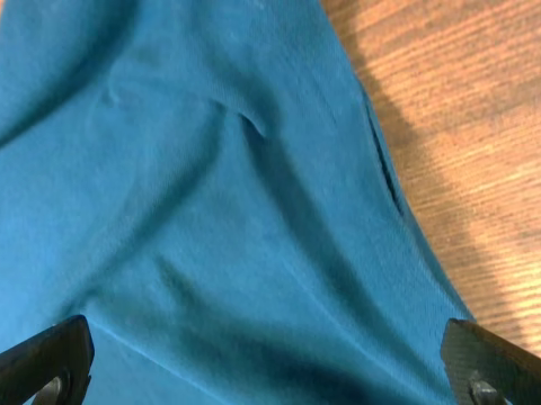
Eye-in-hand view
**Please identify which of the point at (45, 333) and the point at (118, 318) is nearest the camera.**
the point at (45, 333)

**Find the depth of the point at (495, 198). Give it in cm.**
15.2 cm

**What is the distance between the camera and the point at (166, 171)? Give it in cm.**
21.4 cm

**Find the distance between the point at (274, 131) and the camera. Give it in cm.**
18.4 cm

